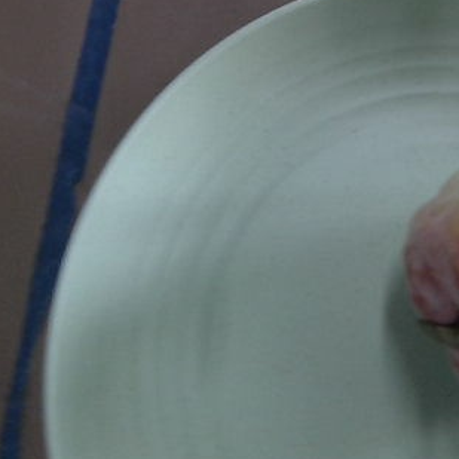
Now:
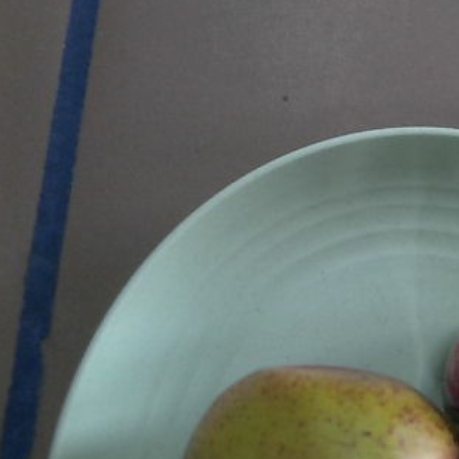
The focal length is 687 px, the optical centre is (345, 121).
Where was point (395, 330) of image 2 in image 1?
[431, 194]
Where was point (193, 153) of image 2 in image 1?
[231, 15]
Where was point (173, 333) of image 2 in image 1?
[195, 174]
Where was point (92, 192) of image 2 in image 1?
[131, 48]
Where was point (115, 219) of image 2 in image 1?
[151, 74]
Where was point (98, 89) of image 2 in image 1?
out of view
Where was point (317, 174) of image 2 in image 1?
[347, 22]
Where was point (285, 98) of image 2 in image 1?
out of view
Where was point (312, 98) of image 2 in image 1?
out of view
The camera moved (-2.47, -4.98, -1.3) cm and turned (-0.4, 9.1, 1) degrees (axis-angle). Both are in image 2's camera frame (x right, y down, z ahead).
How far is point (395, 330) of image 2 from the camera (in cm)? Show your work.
Match in image 1: (431, 194)
Lens distortion: small
Without the rotation = (431, 194) rotated by (0.4, -9.1, -1) degrees = (323, 188)
Parallax in y = 188 - 330 = -142 px
Pixels from centre = 188 - 121 = 67 px
Depth = (focal length * move down - pixels from centre * move ahead) / parallax = (687 * (-4.98) - 67 * (-1.3)) / (-142) = (-3421.26 - (-87.1)) / (-142) = -3334.16 / (-142) = 23.5 cm
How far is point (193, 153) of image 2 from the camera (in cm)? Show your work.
Match in image 1: (231, 15)
Lens distortion: small
Without the rotation = (231, 15) rotated by (0.4, -9.1, -1) degrees = (113, 9)
Parallax in y = 9 - 153 = -144 px
Pixels from centre = 9 - 121 = -112 px
Depth = (focal length * move down - pixels from centre * move ahead) / parallax = (687 * (-4.98) - (-112) * (-1.3)) / (-144) = (-3421.26 - 145.6) / (-144) = -3566.86 / (-144) = 24.8 cm
